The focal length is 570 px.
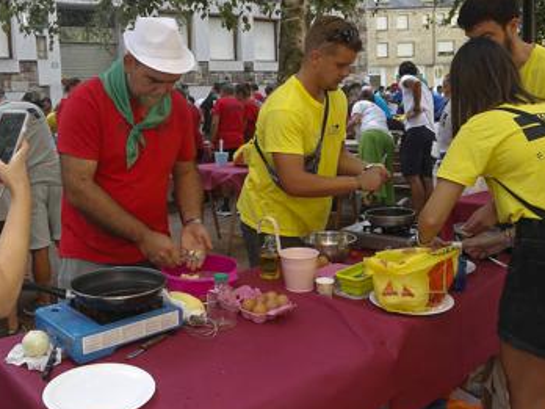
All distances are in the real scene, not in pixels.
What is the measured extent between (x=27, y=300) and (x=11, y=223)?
4.20 meters

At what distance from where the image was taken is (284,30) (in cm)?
469

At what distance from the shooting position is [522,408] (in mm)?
2182

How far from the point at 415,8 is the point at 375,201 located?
48.4m

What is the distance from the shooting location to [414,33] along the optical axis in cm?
5225

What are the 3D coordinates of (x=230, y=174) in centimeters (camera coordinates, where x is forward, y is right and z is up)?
(681, -51, 36)

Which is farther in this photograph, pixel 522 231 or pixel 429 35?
pixel 429 35

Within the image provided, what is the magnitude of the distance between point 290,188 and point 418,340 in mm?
943

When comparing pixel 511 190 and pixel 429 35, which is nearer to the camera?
pixel 511 190

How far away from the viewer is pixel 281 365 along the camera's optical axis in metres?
1.76

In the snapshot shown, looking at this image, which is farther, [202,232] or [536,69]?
[536,69]

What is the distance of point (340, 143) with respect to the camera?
3122 millimetres

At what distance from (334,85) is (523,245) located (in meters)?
1.21

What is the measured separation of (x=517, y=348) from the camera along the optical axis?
2.11 metres

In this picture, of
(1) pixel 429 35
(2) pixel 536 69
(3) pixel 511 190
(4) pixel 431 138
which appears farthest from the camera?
(1) pixel 429 35

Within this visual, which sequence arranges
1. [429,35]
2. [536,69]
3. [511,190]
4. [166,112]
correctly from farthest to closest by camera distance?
[429,35] > [536,69] > [166,112] > [511,190]

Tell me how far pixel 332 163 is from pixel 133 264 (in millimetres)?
1197

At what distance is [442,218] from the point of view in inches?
85.8

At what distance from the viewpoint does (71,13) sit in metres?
12.4

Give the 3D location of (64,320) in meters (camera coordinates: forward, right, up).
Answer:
(1.79, -0.67, -0.37)

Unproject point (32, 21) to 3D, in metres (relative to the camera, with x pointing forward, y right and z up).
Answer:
(5.43, -2.41, 1.84)

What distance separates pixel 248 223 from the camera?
3116 mm

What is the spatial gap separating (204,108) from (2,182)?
10732 mm
